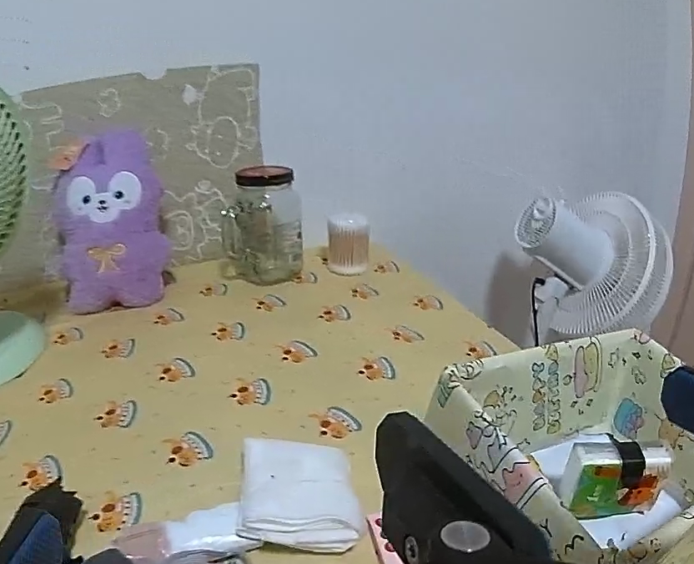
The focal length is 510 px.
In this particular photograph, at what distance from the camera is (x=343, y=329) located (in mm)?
539

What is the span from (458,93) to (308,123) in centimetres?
26.7

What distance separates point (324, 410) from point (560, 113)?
0.794 metres

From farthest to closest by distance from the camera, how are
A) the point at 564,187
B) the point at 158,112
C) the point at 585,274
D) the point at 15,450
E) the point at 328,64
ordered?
the point at 564,187, the point at 585,274, the point at 328,64, the point at 158,112, the point at 15,450

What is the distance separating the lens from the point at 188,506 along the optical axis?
303 millimetres

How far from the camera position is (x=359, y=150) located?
76.1 centimetres

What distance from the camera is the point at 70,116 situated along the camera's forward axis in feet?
1.860

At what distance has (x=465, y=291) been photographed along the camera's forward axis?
950mm

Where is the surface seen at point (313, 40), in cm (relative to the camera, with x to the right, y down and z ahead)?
(-3.4, -34.4, 67.3)

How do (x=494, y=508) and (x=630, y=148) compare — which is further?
(x=630, y=148)

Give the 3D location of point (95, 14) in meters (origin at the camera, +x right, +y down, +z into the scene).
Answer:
(-0.293, -0.357, 0.535)

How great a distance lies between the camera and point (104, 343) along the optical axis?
496 mm

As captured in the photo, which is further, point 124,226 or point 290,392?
point 124,226

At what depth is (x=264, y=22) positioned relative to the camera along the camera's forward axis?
0.635 m

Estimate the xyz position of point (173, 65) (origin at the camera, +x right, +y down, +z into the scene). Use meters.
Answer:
(-0.211, -0.292, 0.605)

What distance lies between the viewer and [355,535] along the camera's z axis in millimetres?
268

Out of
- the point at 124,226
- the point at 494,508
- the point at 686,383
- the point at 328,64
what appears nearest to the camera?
the point at 494,508

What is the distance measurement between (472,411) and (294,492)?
11.3cm

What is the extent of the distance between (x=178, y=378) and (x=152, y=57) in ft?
1.386

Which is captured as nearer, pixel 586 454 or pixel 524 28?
pixel 586 454

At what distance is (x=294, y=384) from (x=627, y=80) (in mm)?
1011

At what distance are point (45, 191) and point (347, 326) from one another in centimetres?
42.5

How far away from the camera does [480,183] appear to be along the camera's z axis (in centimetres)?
87.5
